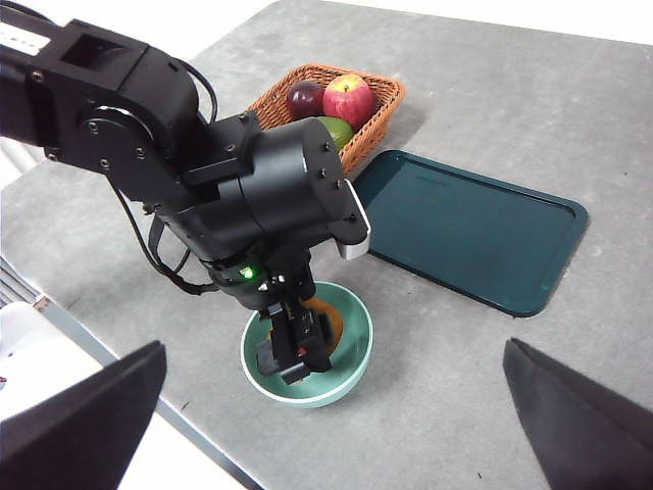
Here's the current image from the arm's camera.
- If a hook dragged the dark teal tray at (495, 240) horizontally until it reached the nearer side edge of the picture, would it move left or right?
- right
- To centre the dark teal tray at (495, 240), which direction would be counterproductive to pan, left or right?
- left
